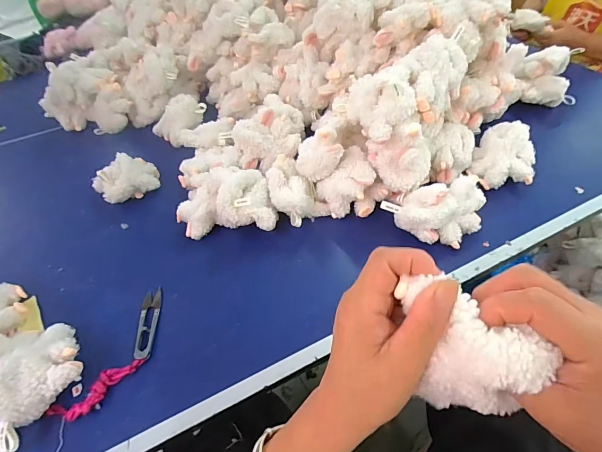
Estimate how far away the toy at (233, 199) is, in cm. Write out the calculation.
Edge pixels: (176, 212), (277, 212)
True size ~ 15.8 cm
Apparent size = 277 - 176 = 101 px
Focal length ~ 360 px
Distance from the camera = focal length * true size / apparent size = 360 * 15.8 / 101 = 56.3 cm
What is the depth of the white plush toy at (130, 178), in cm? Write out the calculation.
Edge pixels: (92, 182), (160, 182)
True size ~ 12.2 cm
Apparent size = 160 - 92 = 68 px
Distance from the camera = focal length * true size / apparent size = 360 * 12.2 / 68 = 64.6 cm
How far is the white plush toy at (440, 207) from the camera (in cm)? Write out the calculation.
Edge pixels: (381, 204), (485, 203)
True size ~ 14.8 cm
Apparent size = sqrt((485 - 381)**2 + (204 - 203)**2) = 104 px
Distance from the camera = focal length * true size / apparent size = 360 * 14.8 / 104 = 51.2 cm
